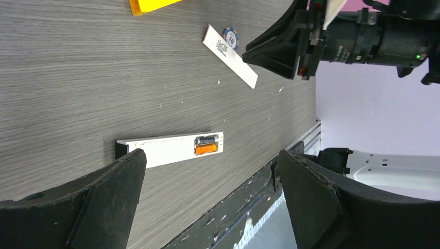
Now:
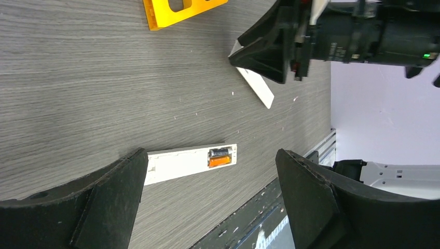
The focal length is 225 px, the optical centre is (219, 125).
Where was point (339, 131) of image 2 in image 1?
[324, 122]
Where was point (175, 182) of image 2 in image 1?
[161, 170]
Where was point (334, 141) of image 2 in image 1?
[319, 132]
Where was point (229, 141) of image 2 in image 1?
[215, 130]
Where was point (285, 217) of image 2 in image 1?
[272, 205]
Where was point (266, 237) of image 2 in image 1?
[253, 224]
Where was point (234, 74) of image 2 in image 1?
[219, 63]
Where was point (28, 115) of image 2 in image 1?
[4, 99]
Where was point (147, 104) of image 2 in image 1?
[131, 91]
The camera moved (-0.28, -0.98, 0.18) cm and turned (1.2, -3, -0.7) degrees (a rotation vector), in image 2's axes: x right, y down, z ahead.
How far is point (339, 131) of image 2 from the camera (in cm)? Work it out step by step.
Match in image 1: (324, 122)
Lens distortion: small
Without the rotation = (324, 122) rotated by (-1.2, 3, 0.7) degrees = (339, 128)
Parallax in y = 128 - 131 = -3 px, too small to triangulate
Depth ≈ 78.8 cm
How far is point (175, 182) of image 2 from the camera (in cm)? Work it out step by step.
Match in image 1: (161, 170)
Lens distortion: small
Without the rotation = (161, 170) rotated by (-1.2, 3, 0.7) degrees = (173, 174)
Parallax in y = 174 - 182 = -8 px, too small to triangulate
Depth ≈ 27.1 cm
